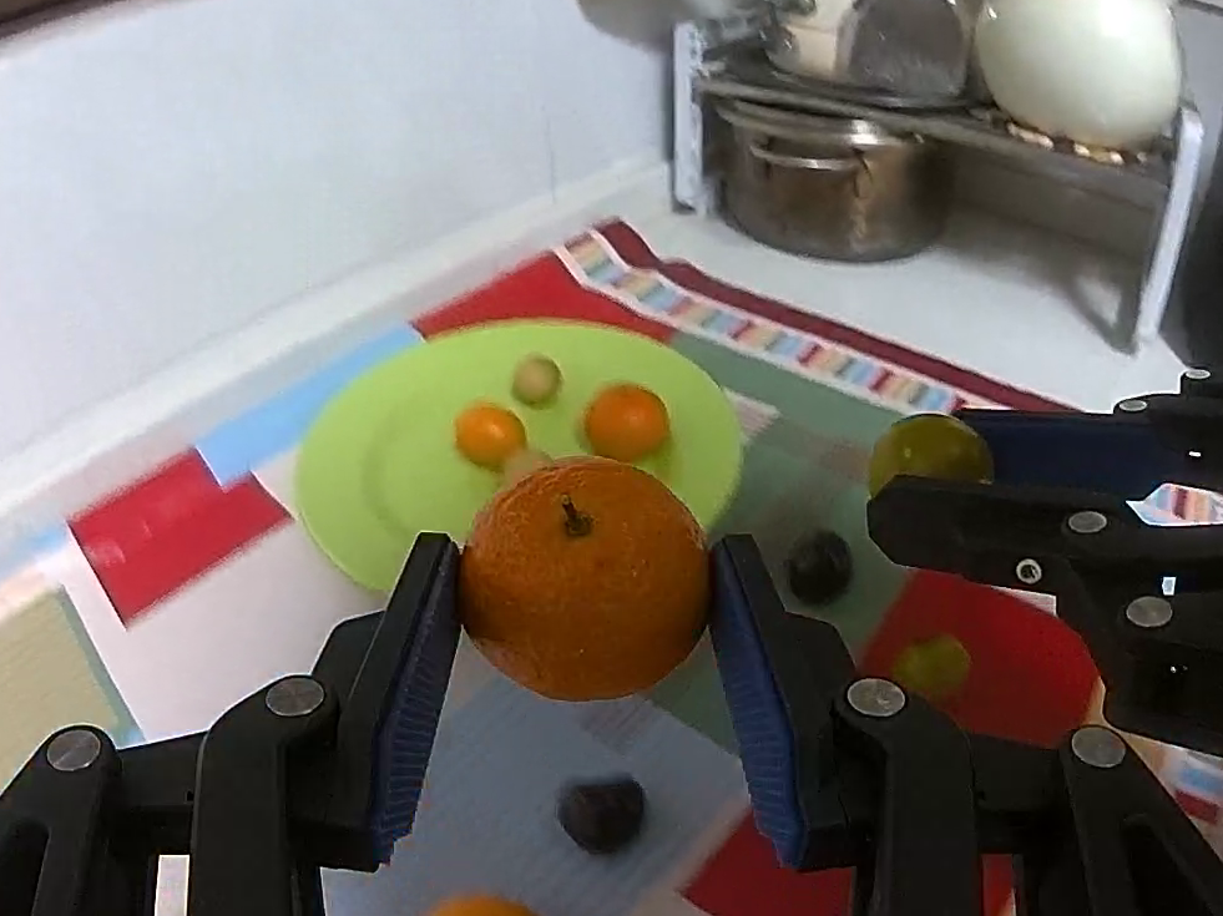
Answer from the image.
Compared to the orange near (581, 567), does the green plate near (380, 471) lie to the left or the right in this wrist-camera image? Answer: left
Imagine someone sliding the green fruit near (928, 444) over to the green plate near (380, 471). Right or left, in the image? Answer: left
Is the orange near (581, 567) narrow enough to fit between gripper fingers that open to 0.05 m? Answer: yes
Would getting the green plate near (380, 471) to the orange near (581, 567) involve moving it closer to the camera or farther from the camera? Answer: closer
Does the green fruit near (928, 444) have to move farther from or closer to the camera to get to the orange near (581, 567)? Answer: closer
